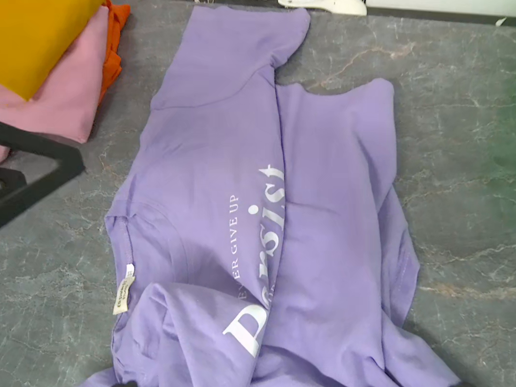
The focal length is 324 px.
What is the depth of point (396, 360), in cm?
29.0
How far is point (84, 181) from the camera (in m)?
0.426
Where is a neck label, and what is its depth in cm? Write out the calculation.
Position in the image: (123, 300)
Edges: (119, 314), (130, 264)
Span in the image = √((130 - 119)² + (314 - 264)²) = 51 px
Actual span ≈ 5.4 cm
Depth = focal length · actual span / span in the image = 324 · 5.4 / 51 = 34.3 cm
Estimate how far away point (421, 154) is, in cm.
36.4
